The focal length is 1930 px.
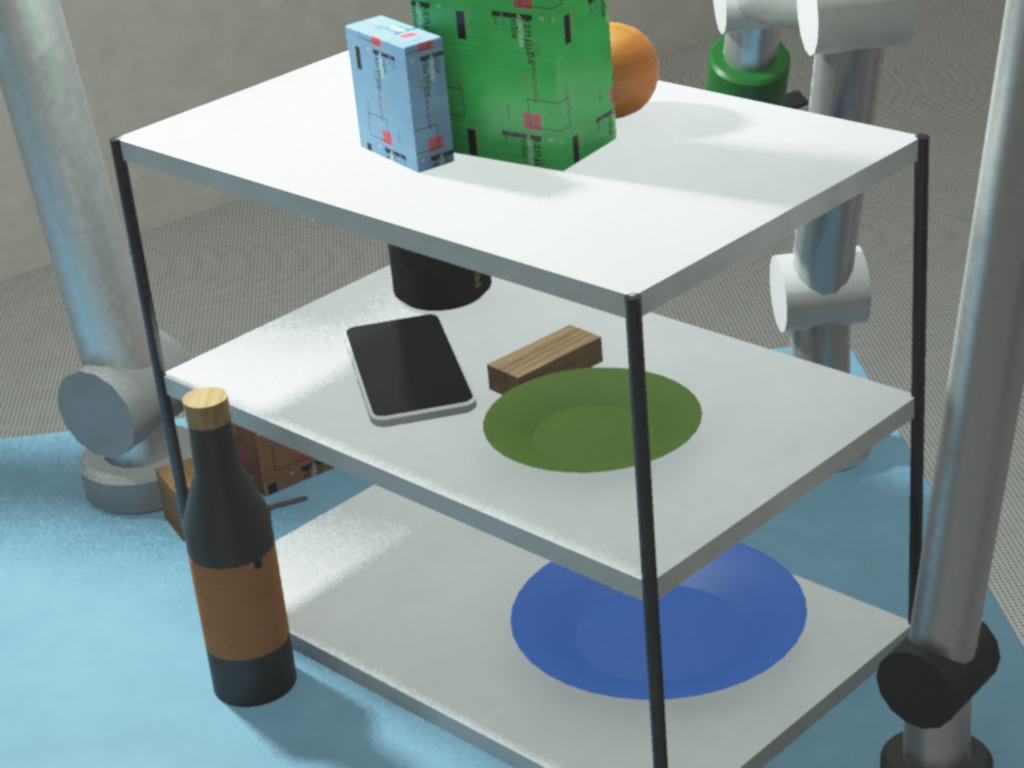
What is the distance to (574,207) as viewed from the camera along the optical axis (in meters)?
1.136

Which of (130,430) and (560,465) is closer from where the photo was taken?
(560,465)

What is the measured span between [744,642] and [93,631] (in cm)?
49.1

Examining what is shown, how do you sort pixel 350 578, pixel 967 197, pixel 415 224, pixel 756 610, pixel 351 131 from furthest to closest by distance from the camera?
pixel 967 197 → pixel 350 578 → pixel 756 610 → pixel 351 131 → pixel 415 224

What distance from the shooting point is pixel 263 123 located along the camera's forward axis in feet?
4.313

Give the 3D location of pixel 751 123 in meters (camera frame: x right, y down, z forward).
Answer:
(0.153, -0.166, 1.236)

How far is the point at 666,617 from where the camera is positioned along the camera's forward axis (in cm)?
138.0

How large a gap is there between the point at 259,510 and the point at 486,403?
170 mm

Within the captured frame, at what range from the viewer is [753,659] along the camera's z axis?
1312 millimetres

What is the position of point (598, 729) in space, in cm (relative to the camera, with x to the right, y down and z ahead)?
(5.7, 22.8, 127.9)

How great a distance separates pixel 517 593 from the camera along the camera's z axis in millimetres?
1431

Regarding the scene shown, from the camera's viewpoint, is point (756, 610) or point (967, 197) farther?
point (967, 197)

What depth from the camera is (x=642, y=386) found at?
1040 millimetres

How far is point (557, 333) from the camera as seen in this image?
4.452ft

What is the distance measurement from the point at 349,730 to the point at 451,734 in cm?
7.2

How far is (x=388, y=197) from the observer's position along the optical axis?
3.853 feet

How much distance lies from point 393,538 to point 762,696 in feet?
1.152
